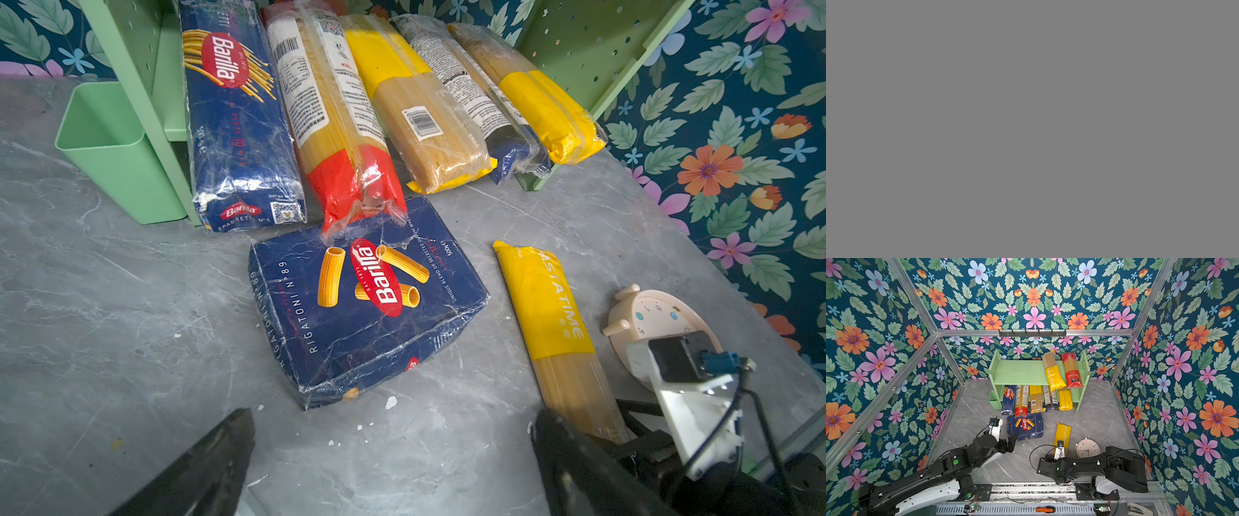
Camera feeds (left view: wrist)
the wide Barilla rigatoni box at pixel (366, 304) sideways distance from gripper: Left by 2.4cm.
